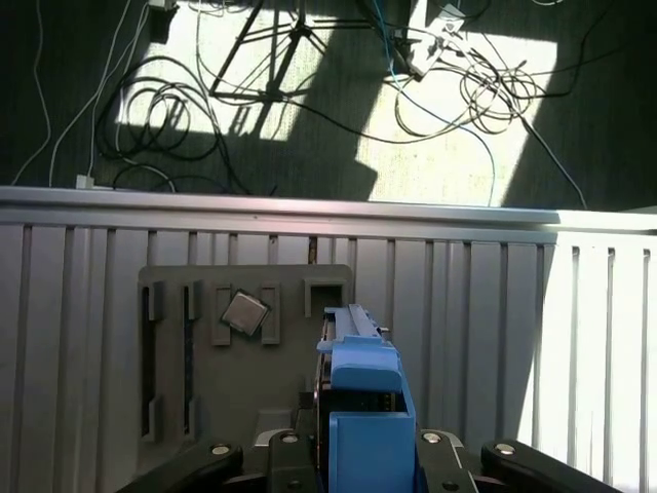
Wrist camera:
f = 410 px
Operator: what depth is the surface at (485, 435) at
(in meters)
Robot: 0.42 meters
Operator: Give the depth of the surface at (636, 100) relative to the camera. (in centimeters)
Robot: 133 centimeters
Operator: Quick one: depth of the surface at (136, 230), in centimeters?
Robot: 40 centimeters
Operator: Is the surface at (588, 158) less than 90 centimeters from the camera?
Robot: no
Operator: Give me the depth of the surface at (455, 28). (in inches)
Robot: 51 inches
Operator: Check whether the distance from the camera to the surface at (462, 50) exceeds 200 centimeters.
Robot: no
